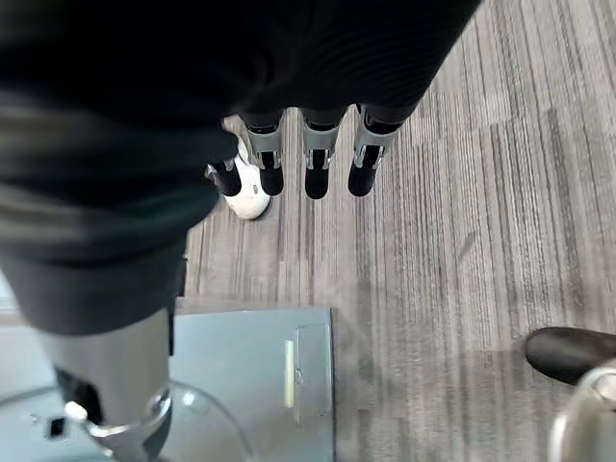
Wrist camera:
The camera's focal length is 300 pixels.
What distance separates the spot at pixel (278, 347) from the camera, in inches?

Estimated at 16.2 in.

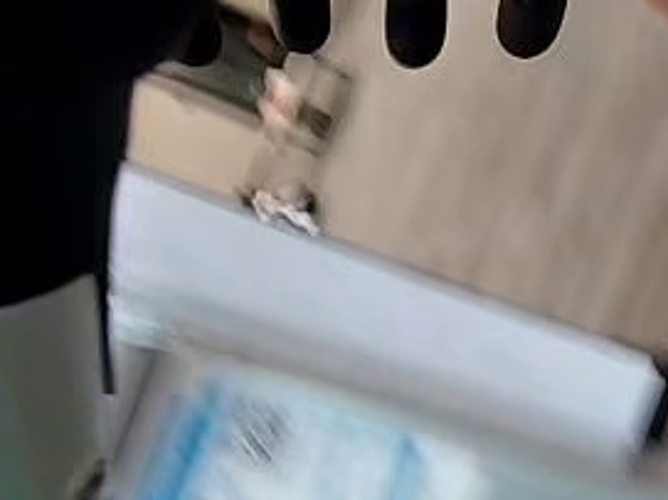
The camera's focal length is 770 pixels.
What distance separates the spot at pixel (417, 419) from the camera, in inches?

Estimated at 12.7 in.

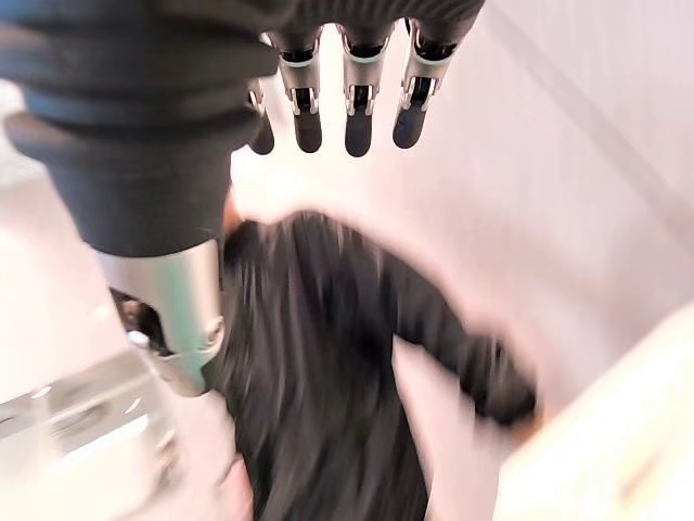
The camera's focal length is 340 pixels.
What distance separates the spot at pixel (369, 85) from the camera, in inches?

Estimated at 6.1 in.

